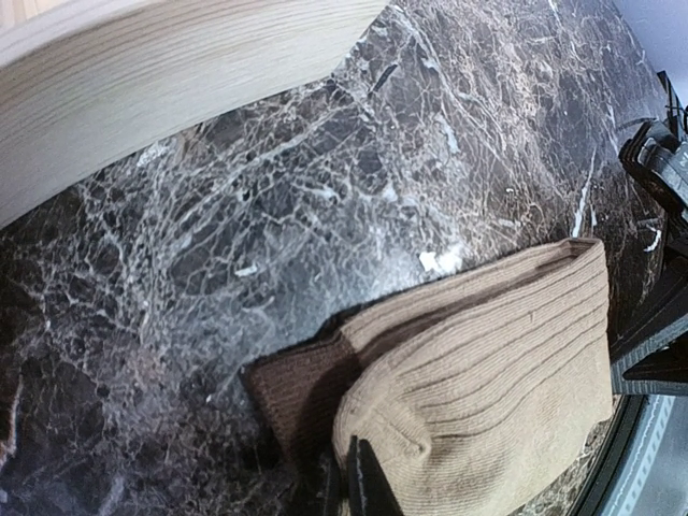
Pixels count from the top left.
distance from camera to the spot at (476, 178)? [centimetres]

13 centimetres

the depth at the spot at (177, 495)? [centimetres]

8 centimetres

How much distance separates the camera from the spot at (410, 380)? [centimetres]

10 centimetres

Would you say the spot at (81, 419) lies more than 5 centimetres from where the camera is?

Yes

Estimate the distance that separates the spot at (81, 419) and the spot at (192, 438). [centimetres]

3 centimetres

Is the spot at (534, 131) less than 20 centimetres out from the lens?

Yes

